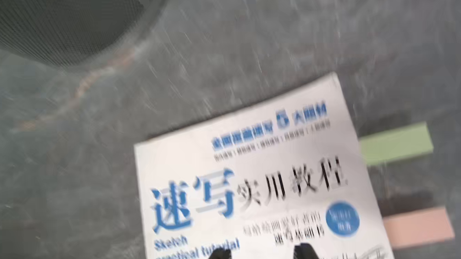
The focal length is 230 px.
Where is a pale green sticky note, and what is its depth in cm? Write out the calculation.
Position in the image: (402, 143)
Endpoints: (392, 130), (399, 159)
Size in pixels = √((399 − 392)² + (159 − 130)²) = 30 px
Actual size ≈ 2.1 cm
Distance = focal length × actual size ÷ size in pixels = 230 × 2.1 ÷ 30 = 16.1 cm
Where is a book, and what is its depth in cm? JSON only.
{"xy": [254, 183], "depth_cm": 19.3}
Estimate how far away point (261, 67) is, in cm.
22.6
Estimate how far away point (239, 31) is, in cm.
23.8
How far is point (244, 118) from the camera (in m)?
0.206
